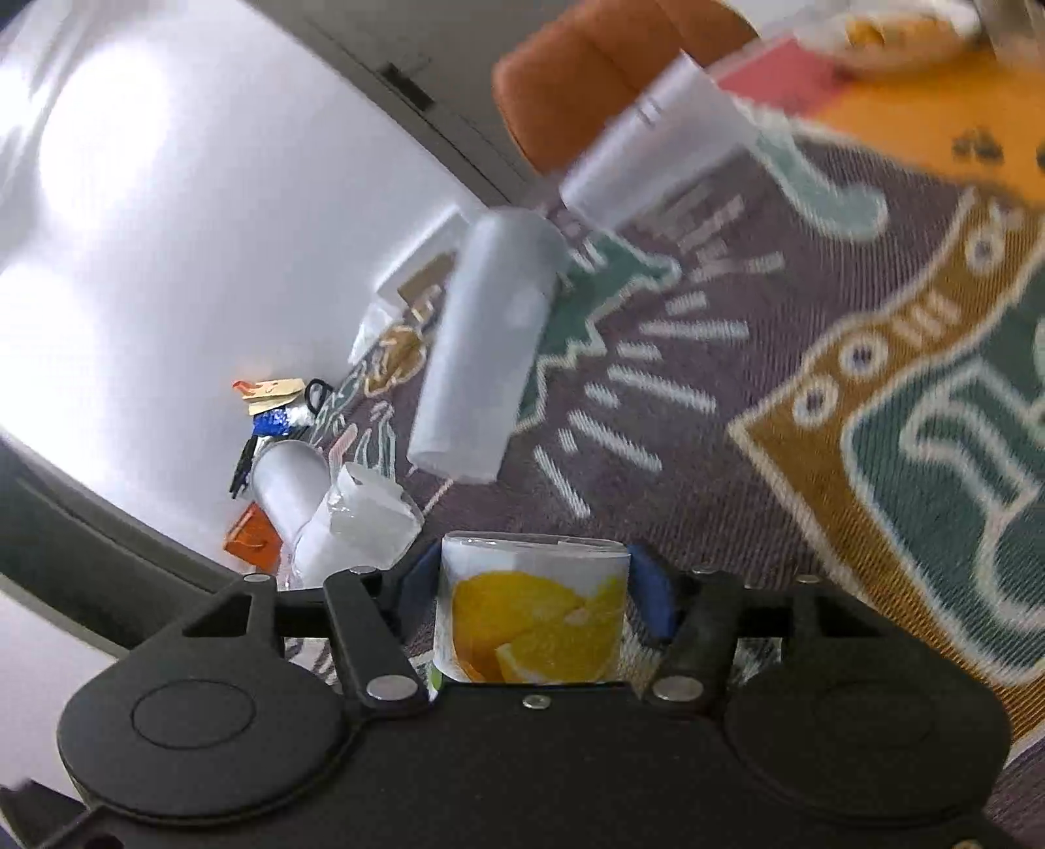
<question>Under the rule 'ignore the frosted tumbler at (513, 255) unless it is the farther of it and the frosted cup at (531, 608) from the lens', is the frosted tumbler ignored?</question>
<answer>no</answer>
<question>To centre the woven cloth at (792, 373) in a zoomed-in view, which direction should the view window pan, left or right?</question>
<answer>right</answer>
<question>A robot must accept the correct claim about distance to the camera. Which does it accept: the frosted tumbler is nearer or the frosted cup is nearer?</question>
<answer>the frosted cup is nearer</answer>
